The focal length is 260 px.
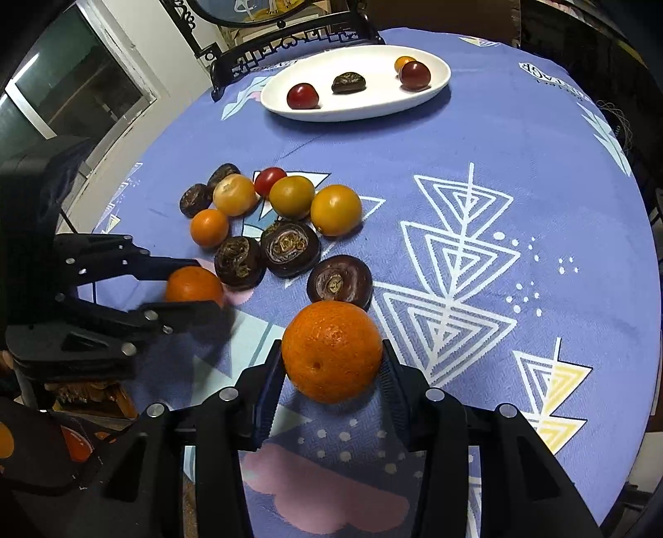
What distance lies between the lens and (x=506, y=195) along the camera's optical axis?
0.165 meters

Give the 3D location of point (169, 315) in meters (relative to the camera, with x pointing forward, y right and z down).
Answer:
(0.122, -0.092, 0.019)

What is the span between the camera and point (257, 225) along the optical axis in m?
0.217

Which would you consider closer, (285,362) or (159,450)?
(159,450)

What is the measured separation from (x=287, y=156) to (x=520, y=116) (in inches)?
11.06

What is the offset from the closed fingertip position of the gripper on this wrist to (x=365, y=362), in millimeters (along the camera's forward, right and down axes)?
(-32, 12, -5)

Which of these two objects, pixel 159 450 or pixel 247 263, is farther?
pixel 247 263

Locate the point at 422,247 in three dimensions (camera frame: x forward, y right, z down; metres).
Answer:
(0.168, 0.062, -0.024)

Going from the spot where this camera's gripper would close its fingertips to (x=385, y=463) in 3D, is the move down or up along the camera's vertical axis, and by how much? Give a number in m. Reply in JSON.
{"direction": "down", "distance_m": 0.068}

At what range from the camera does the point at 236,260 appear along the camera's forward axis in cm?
17.8

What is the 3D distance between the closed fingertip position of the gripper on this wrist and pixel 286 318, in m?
0.056

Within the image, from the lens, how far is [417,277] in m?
0.161

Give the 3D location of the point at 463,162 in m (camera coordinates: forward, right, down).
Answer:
(0.188, 0.117, -0.107)

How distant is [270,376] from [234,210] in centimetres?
17.1

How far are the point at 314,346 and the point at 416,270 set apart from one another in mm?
97

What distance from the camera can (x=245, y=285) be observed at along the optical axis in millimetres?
184

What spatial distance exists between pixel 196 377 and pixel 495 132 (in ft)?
1.180

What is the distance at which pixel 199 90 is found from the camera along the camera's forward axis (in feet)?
3.326

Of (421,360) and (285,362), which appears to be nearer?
(285,362)

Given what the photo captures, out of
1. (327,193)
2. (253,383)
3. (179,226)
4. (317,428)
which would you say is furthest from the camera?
(179,226)

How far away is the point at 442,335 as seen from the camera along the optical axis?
142mm

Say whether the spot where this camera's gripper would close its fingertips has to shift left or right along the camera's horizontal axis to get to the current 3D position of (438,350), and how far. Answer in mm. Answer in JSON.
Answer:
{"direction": "right", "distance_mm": 62}

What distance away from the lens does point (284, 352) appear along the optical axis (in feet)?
0.342

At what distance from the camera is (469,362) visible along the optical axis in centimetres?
13.1

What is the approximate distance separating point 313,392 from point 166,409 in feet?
0.193

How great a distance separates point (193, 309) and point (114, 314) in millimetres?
50

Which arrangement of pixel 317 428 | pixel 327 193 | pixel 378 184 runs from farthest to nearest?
pixel 378 184 → pixel 327 193 → pixel 317 428
